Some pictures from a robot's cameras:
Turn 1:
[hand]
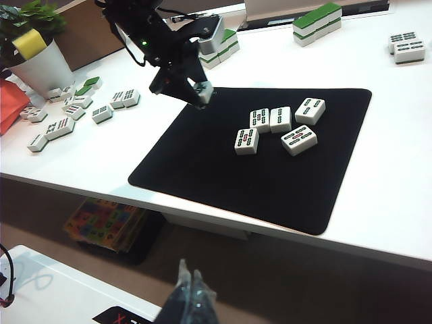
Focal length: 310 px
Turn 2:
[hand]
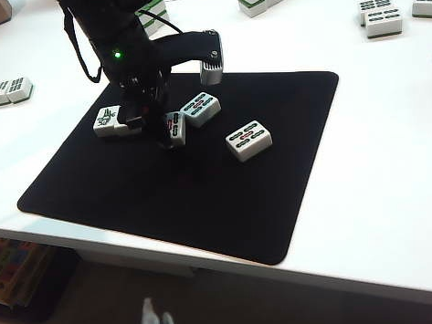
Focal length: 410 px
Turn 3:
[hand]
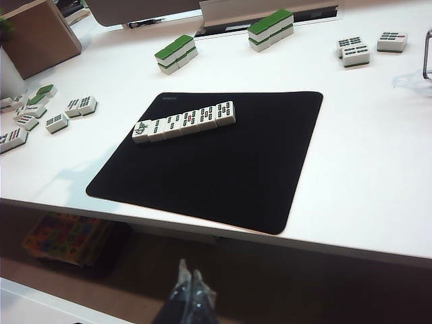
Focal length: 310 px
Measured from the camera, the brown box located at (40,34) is 37.8 inches away.
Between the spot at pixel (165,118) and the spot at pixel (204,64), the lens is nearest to the spot at pixel (165,118).
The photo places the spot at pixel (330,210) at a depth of 15.3 inches.
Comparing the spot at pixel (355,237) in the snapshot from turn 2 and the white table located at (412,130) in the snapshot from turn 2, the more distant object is the white table located at (412,130) in the snapshot from turn 2.
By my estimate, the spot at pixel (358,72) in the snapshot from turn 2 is 21.3 inches from the camera.
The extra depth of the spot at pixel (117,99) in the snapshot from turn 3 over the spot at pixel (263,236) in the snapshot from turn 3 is 13.9 inches.
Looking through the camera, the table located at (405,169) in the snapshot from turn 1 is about 15.6 inches away.
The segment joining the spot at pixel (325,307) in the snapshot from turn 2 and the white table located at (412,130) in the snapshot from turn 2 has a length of 32.0 inches.
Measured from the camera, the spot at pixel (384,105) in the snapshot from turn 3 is 18.8 inches away.
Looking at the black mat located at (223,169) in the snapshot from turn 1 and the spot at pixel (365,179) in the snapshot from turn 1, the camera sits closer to the spot at pixel (365,179) in the snapshot from turn 1.
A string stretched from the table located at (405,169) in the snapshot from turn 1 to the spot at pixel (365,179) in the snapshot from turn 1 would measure 2.0 inches.
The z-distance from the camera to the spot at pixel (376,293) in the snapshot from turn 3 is 40.0 inches.
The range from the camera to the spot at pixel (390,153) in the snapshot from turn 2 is 17.5 inches.
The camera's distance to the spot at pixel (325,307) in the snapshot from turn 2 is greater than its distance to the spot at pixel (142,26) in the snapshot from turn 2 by 28.0 inches.
